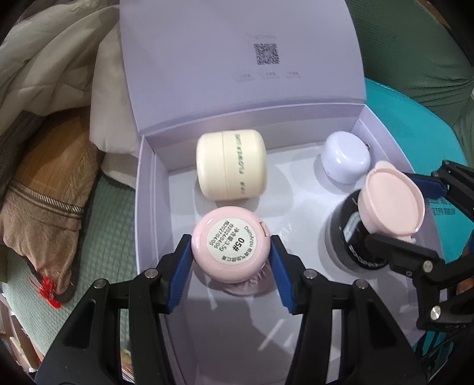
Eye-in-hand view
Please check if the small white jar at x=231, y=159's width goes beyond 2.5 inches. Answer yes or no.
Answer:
no
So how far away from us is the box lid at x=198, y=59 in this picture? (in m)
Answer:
around 0.105 meters
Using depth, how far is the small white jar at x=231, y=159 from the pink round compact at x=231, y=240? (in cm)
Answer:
around 4.9 centimeters
